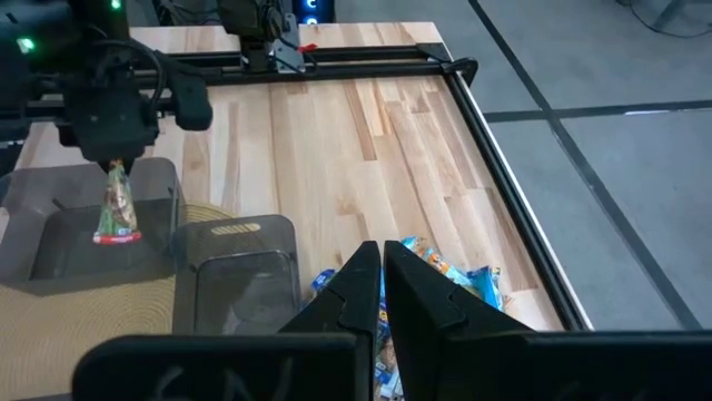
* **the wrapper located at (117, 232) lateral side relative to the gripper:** left
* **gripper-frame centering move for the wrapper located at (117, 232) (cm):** left 25.9; down 11.1
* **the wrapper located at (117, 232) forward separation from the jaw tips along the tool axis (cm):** 24.5
